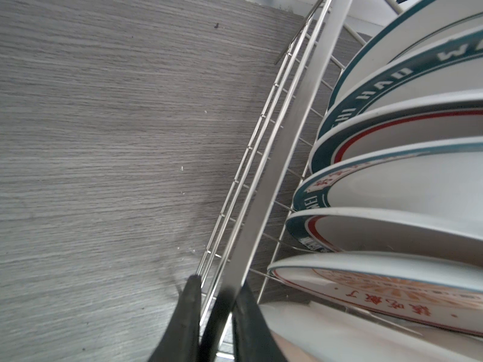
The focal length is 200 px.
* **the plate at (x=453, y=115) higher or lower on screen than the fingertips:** Higher.
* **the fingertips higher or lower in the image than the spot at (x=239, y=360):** Higher.
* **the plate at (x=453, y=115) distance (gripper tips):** 13.3cm.
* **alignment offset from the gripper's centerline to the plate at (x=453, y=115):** Right: 11.0cm, up: 6.9cm.
